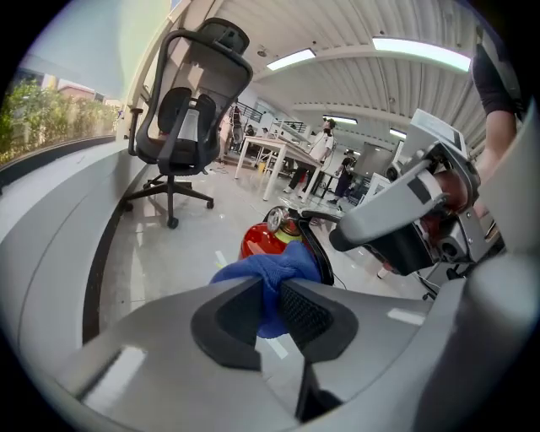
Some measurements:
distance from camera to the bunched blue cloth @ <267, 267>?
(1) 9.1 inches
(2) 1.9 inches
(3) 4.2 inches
3
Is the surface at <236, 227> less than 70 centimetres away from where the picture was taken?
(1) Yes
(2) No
2
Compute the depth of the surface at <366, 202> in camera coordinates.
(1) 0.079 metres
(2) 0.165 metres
1
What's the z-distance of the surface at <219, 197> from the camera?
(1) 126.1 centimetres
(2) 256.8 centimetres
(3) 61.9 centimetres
1
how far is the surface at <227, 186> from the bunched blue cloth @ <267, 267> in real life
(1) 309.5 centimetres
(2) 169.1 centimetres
2
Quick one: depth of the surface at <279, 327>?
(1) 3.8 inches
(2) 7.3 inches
1
